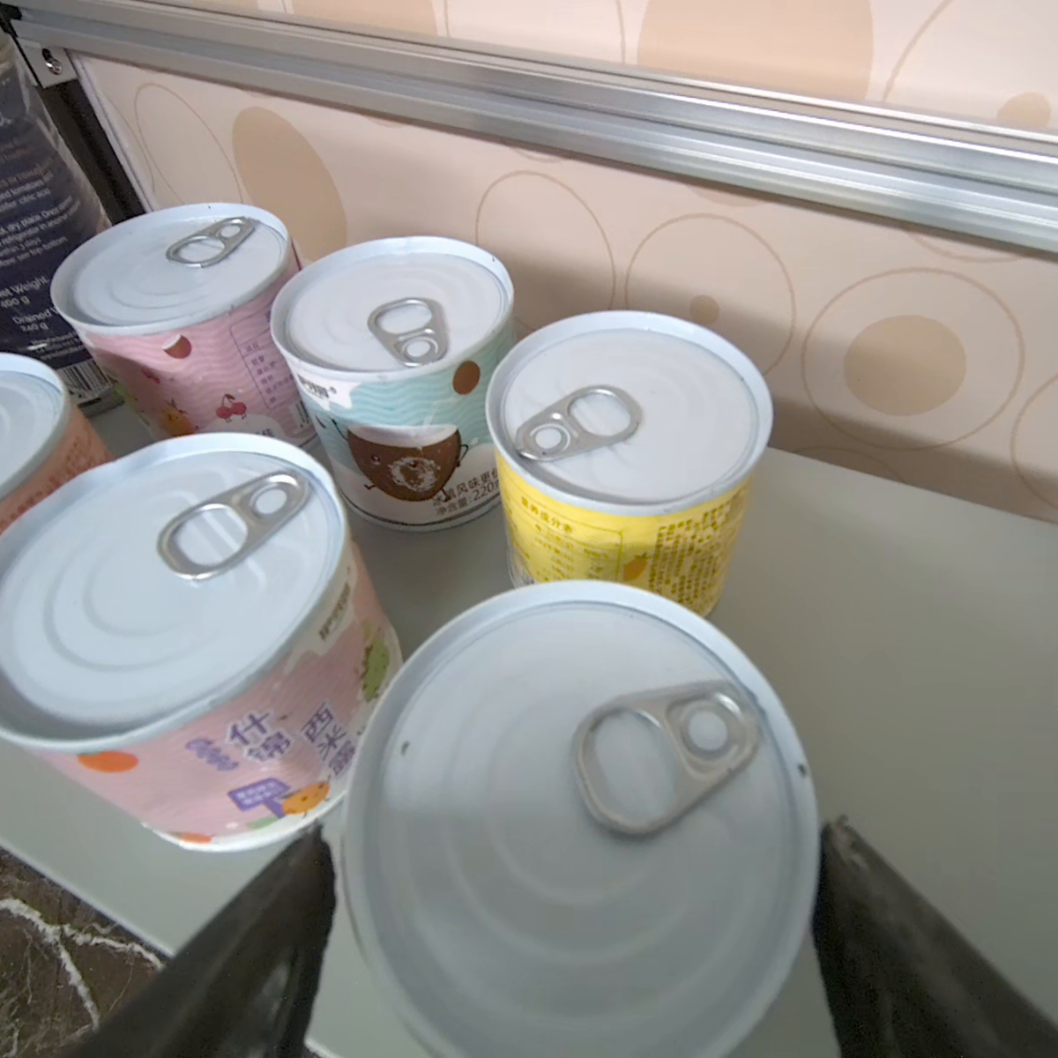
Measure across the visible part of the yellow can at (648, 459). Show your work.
True span ≈ 6.5 cm
Opposite edges: (494, 434), (752, 476)
Span in pixels = √((752 - 494)² + (476 - 434)²) = 261 px
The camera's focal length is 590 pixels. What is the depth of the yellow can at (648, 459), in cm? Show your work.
Depth = focal length × true span / span in pixels = 590 × 6.5 / 261 = 14.7 cm
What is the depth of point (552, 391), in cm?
16.0
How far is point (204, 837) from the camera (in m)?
0.139
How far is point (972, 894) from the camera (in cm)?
14.0
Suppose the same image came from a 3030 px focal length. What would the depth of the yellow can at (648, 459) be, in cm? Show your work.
Depth = focal length × true span / span in pixels = 3030 × 6.5 / 261 = 75.5 cm
